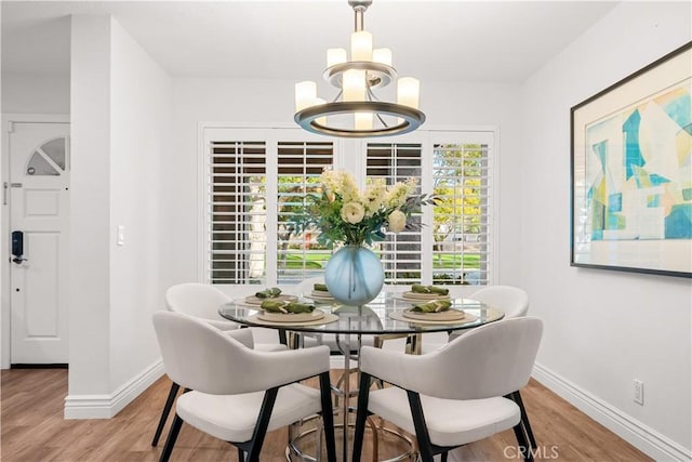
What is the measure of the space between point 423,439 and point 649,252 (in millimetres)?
1651

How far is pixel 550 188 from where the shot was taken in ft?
11.6

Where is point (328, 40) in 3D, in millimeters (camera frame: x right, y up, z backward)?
(-126, 1347, -3238)

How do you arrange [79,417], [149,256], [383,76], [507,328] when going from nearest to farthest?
[507,328], [383,76], [79,417], [149,256]

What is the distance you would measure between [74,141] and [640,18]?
133 inches

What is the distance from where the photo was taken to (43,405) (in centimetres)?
304

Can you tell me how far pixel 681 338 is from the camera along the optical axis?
219 cm

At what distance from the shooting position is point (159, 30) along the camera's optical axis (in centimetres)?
311

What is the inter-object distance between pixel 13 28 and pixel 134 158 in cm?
113

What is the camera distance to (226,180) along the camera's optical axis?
414cm

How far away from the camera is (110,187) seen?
2883 millimetres

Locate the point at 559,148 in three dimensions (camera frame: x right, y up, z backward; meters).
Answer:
(1.60, 0.62, -3.43)

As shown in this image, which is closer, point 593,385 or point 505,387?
point 505,387

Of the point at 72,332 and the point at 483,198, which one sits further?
the point at 483,198

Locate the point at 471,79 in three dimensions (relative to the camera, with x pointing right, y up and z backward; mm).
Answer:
(1108, 1331, -4023)

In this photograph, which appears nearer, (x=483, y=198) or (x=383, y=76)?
(x=383, y=76)

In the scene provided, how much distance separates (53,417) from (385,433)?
2.06 meters

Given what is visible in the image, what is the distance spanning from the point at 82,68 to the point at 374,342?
8.08 feet

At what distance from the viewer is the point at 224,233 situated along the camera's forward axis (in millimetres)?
4043

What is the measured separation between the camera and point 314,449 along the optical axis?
2.43m

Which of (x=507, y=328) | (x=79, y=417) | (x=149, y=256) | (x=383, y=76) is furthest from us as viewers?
(x=149, y=256)

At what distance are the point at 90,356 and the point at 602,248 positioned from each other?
3237mm

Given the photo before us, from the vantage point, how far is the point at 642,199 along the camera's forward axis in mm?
2434
